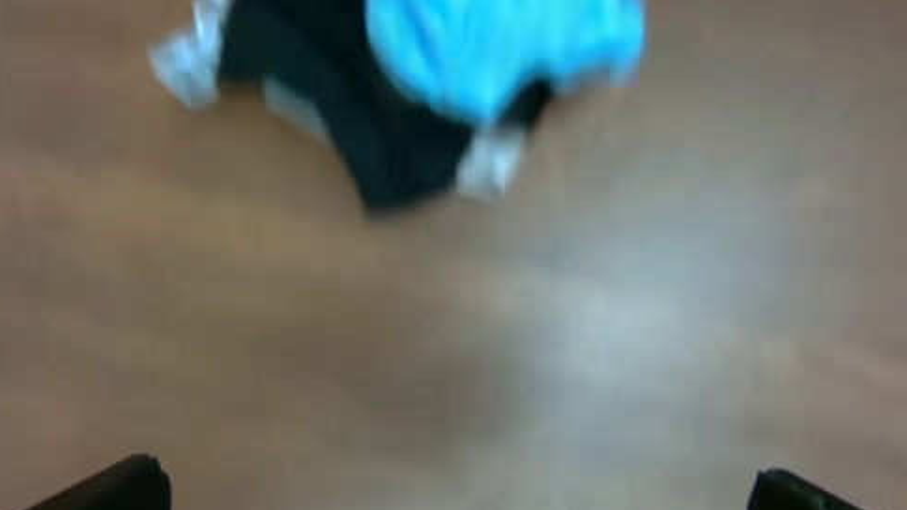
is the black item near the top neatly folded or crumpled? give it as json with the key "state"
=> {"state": "crumpled"}
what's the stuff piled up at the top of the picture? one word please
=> fabric
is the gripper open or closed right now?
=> it's open, with its two fingers spread wide apart.
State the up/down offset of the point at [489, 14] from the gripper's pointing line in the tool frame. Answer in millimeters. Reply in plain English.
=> The point at [489, 14] is 56 mm up.
